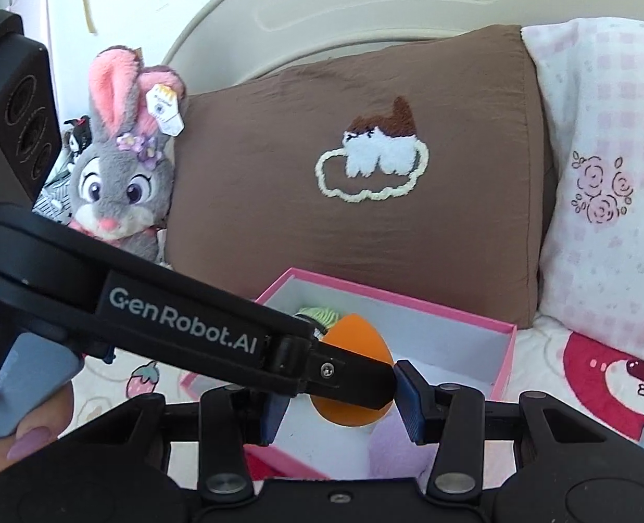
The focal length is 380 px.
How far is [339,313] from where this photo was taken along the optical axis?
478mm

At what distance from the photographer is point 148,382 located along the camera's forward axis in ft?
1.745

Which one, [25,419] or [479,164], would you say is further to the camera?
[479,164]

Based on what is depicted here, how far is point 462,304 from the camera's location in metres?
0.441

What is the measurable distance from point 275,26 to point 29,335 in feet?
2.012

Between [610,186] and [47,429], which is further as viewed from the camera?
[610,186]

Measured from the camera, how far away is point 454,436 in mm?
68

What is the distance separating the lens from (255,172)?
0.549 meters

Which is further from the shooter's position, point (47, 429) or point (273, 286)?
point (273, 286)

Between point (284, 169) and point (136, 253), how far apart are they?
1.033ft

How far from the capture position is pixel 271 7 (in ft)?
1.752

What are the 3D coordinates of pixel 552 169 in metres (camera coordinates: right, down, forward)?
(0.268, -0.112, 0.388)

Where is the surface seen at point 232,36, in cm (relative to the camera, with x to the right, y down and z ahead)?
(-16.5, -41.0, 60.6)

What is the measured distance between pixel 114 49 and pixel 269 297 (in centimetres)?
46.3

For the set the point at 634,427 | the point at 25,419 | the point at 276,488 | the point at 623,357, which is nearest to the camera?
the point at 276,488

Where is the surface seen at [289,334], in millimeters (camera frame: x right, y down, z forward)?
(-8, 17, 89)

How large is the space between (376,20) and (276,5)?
0.609 ft

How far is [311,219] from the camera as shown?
0.502 m

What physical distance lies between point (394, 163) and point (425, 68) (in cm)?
11.8

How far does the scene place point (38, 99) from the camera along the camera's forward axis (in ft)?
0.315

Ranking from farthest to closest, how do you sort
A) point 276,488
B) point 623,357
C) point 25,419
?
point 623,357 > point 25,419 > point 276,488

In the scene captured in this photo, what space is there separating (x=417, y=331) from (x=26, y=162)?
39.0 centimetres

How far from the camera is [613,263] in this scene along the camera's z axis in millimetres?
333
